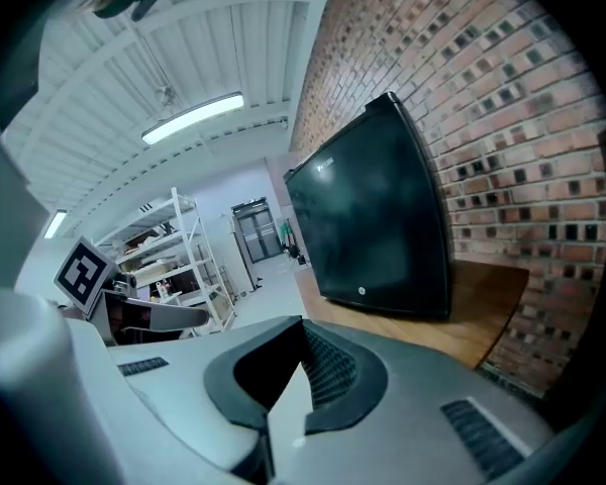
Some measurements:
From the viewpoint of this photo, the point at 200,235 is 2.1 m away.
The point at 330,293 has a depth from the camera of 0.5 m.
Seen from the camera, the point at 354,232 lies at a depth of 0.4 m.
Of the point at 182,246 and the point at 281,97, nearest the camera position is the point at 281,97.
